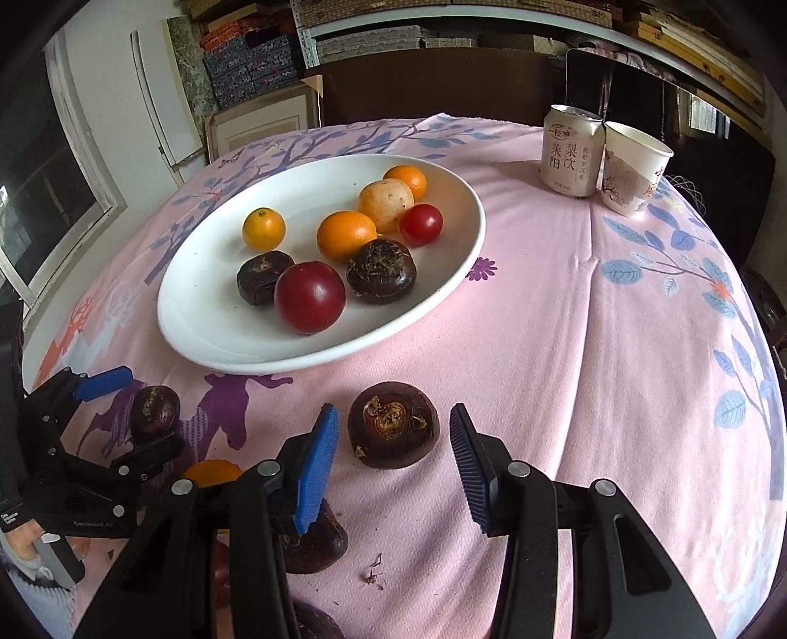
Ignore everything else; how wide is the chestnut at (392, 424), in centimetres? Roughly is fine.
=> 4
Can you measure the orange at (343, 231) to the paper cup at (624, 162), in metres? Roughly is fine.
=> 0.26
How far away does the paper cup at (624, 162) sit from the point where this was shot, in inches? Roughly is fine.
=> 7
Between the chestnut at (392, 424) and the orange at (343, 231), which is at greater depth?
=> orange
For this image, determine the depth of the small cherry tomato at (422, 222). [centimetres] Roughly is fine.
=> 19
